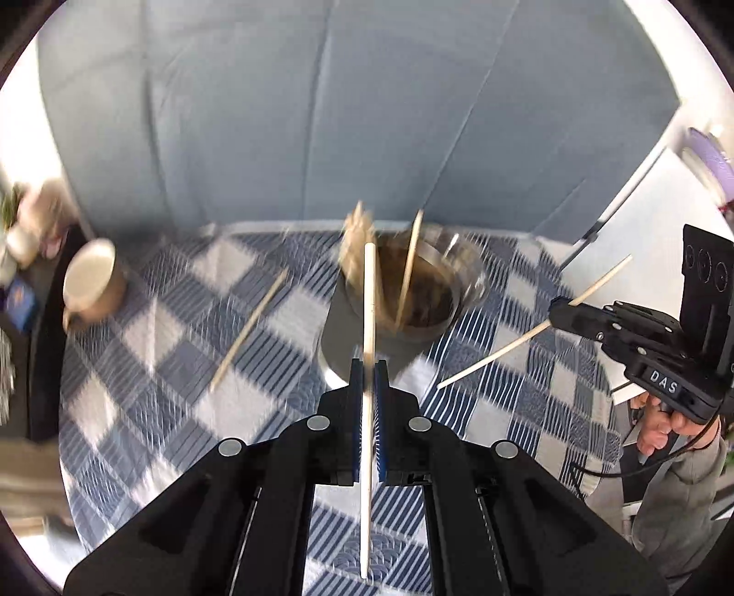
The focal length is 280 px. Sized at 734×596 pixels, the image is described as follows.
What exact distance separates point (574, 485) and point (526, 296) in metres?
0.387

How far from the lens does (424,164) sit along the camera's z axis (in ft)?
1.215

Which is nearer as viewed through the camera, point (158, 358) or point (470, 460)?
point (470, 460)

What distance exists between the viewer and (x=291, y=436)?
71mm

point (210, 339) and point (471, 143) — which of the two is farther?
point (471, 143)

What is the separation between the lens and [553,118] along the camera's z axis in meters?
0.305

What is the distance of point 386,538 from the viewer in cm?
23.3

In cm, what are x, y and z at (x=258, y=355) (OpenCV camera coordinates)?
(-12.9, 6.7, 31.5)

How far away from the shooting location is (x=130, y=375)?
0.247 meters

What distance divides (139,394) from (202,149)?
30.5 cm

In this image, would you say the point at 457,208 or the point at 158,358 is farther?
the point at 457,208

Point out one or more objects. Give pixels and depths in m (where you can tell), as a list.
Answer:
- black utensil cup [430, 302]
- pale wooden chopstick [369, 301]
- blue-and-white patterned cloth [161, 367]: 0.269 m
- beige mug [92, 284]

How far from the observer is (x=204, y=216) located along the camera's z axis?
1.174 feet

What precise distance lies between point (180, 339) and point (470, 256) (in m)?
0.454

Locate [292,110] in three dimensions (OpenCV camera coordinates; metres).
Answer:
(-0.082, -0.212, 0.258)

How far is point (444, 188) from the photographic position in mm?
420

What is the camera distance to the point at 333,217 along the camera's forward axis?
43.3 centimetres

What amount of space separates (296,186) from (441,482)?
0.383m
